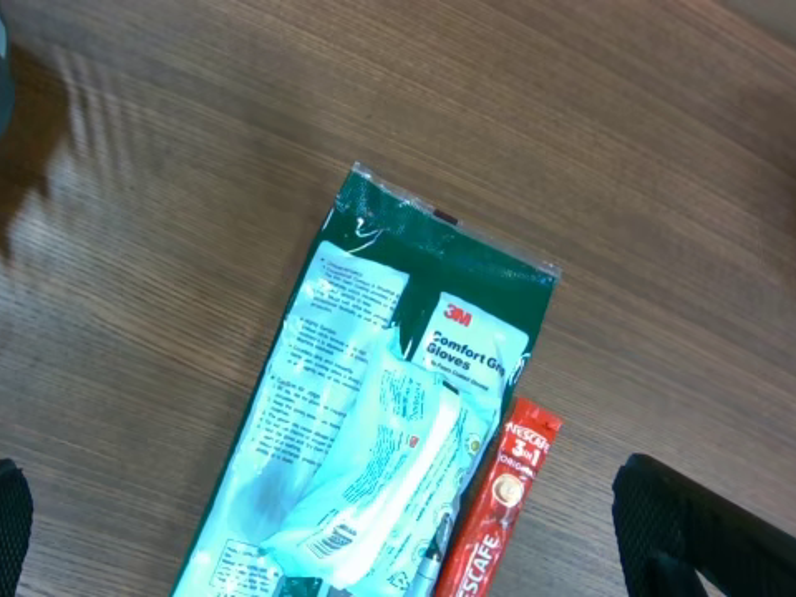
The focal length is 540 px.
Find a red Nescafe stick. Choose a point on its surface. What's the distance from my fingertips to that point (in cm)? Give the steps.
Where the fingertips would meet: at (329, 489), depth ≈ 9.5 cm
Red Nescafe stick: at (534, 425), depth ≈ 30.5 cm
Forward = object depth - fingertip depth = 30.5 - 9.5 = 21.0 cm
Right of the fingertips ≈ 11.4 cm
Down from the fingertips ≈ 3.8 cm
Straight-line distance = √(forward² + right² + down²) = √(21.0² + 11.4² + 3.8²) = 24.2 cm
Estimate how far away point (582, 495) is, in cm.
31.5
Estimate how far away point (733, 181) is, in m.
0.37
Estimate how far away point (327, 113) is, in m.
0.32
